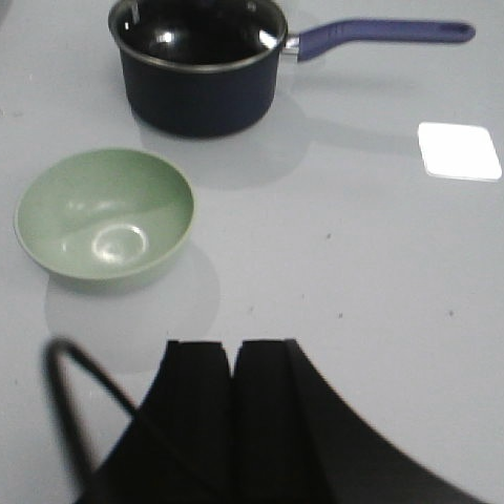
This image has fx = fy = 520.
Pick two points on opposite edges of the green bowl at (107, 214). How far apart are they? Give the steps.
True size ≈ 13.4 cm
Edges: (16, 214), (192, 214)
Apparent size = 192 - 16 = 176 px
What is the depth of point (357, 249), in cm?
45.0
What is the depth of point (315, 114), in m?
0.560
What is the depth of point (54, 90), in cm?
56.4
